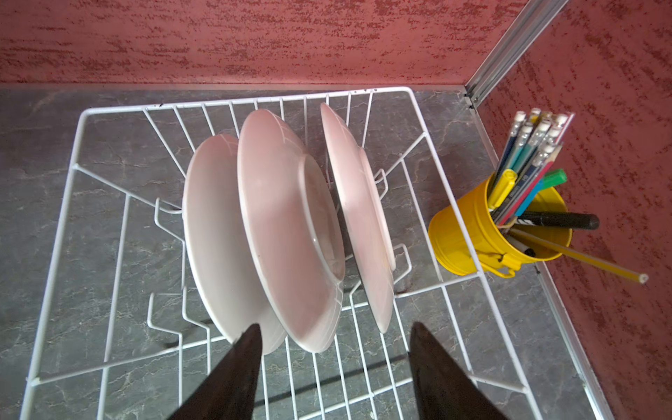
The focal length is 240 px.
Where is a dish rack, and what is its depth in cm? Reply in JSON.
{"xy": [395, 382], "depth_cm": 26.4}
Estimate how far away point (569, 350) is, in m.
0.308
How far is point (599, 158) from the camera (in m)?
0.321
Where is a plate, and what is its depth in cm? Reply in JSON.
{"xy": [290, 222], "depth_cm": 15.1}
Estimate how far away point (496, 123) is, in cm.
47.5
